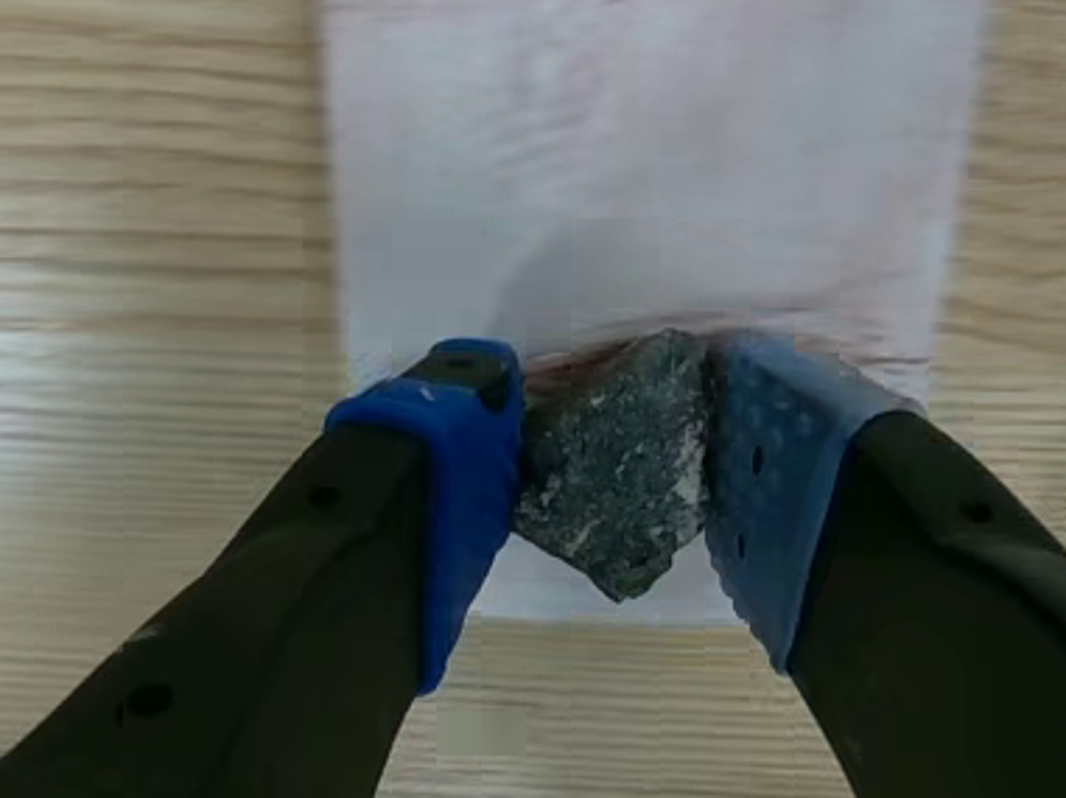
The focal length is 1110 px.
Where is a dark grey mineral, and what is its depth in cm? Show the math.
Position in the image: (614, 443)
Edge pixels: (520, 461), (702, 468)
Apparent size = √((702 − 520)² + (468 − 461)²) = 182 px
Real size ≈ 2.1 cm
Depth = focal length × real size / apparent size = 1110 × 2.1 / 182 = 12.8 cm
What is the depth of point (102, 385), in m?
0.134
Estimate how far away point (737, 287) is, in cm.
11.0
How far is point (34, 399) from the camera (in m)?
0.135
